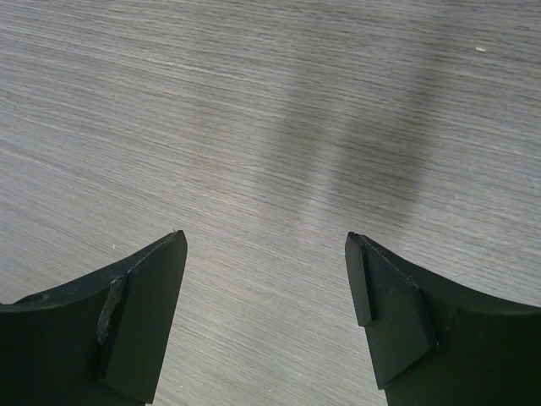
the spot at 37,304 distance from lens (millimetres): 65
the spot at 35,110 camera depth (millimetres): 272
distance from camera to the spot at 278,292 (millimetres): 233
the spot at 410,239 vs the spot at 250,288 closest: spot at 410,239
distance between the spot at 37,304 and the spot at 352,315 (millimetres): 189
